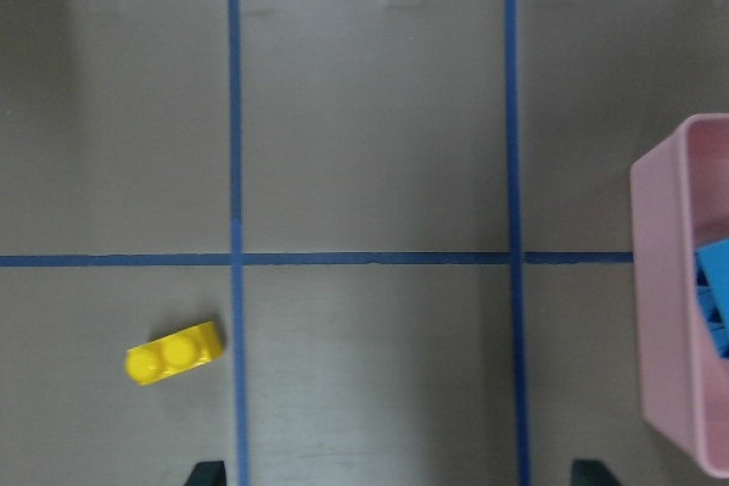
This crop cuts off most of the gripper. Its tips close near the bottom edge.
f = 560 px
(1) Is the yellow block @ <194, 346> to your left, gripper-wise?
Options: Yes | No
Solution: Yes
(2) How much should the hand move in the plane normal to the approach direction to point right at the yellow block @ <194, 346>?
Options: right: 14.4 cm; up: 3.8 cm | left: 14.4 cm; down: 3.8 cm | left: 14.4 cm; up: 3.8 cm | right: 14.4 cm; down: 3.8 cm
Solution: left: 14.4 cm; down: 3.8 cm
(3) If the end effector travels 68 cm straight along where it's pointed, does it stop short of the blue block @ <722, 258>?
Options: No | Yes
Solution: No
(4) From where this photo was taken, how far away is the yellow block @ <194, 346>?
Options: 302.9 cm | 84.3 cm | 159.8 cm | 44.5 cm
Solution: 44.5 cm
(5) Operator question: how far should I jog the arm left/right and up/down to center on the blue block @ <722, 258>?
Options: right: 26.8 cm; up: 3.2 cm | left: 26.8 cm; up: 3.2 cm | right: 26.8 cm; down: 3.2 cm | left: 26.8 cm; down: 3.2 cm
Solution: right: 26.8 cm; up: 3.2 cm
